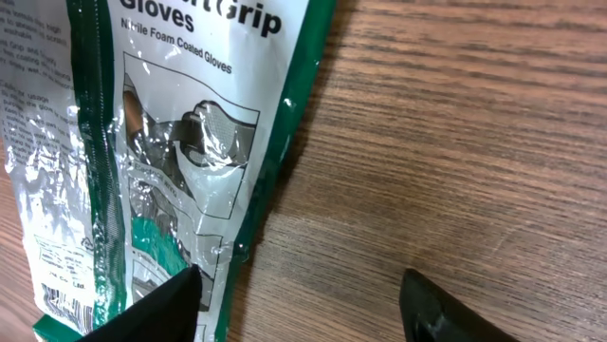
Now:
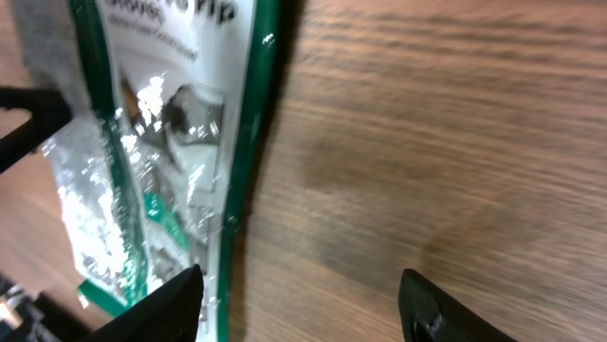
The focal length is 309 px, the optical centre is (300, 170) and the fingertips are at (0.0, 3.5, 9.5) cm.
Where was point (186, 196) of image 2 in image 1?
[195, 222]
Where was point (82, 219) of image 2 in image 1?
[47, 247]
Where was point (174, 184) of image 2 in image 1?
[177, 209]
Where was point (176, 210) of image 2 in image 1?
[176, 239]
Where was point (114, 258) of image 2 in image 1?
[84, 291]
